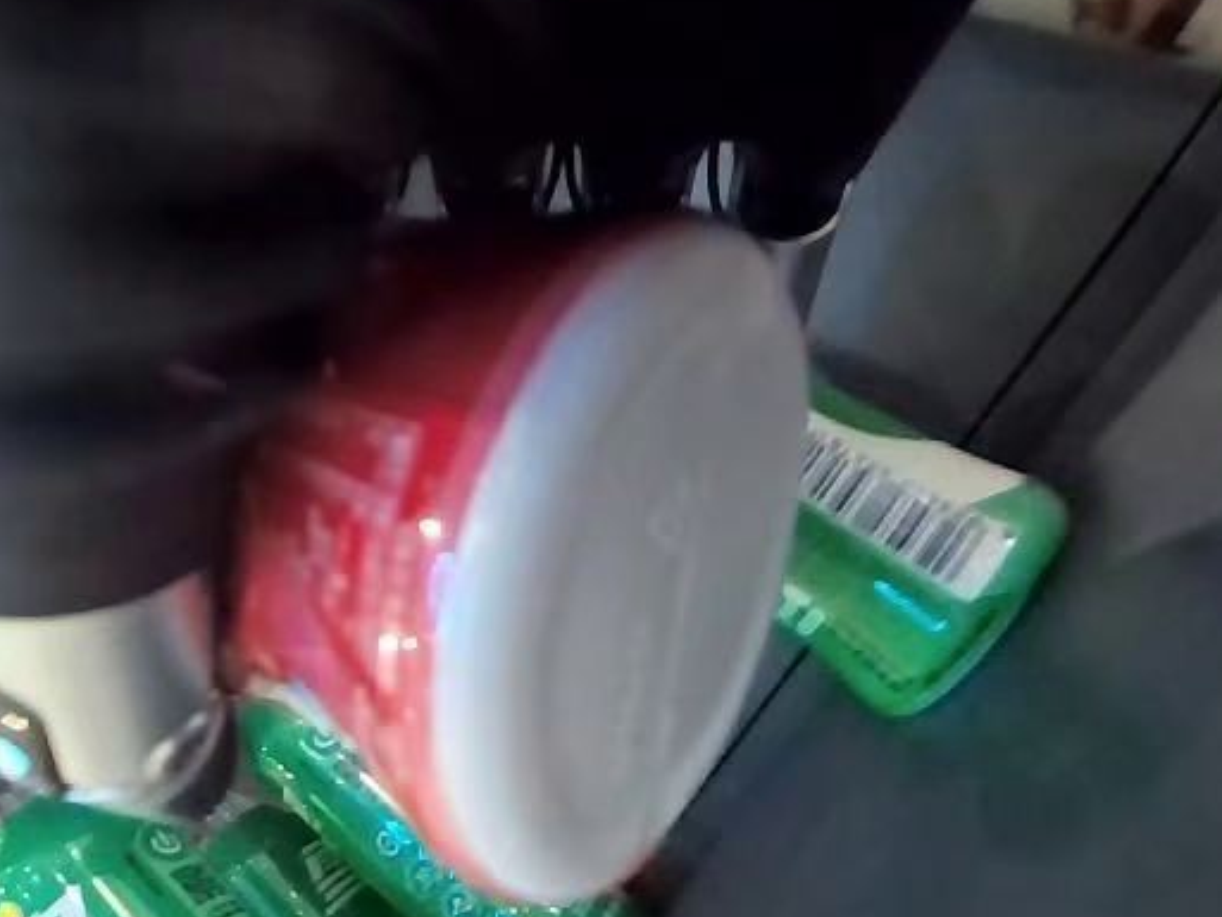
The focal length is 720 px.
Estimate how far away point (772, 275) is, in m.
0.08
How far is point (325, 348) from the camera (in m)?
0.07
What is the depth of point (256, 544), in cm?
7.1
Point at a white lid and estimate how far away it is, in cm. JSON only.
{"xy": [622, 544], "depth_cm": 6.9}
